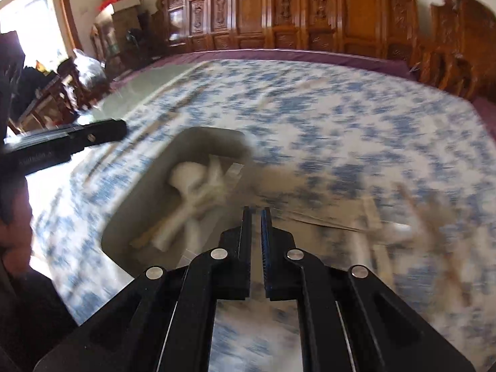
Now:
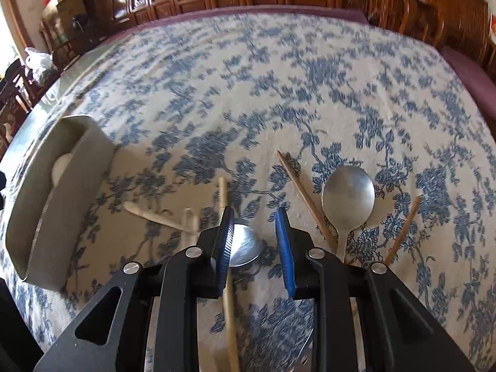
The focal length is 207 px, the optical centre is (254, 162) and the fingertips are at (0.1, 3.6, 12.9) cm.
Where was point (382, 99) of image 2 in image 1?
[441, 150]
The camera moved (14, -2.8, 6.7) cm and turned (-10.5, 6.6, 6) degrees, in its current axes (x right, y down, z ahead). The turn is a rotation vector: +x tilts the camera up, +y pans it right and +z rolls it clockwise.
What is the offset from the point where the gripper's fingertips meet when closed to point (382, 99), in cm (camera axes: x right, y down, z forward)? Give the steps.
Match in image 1: (441, 150)
Lens distortion: too large to triangulate
Depth by eye ≈ 21.7 cm
Right of the camera ≈ 16.2 cm
Down from the camera ≈ -8.0 cm
Offset = (right, down, depth) - fingertips = (16.2, -8.0, 21.7) - (0.1, 3.6, 12.9) = (16.1, -11.6, 8.8) cm
Would the fingertips close on that exact spot? no
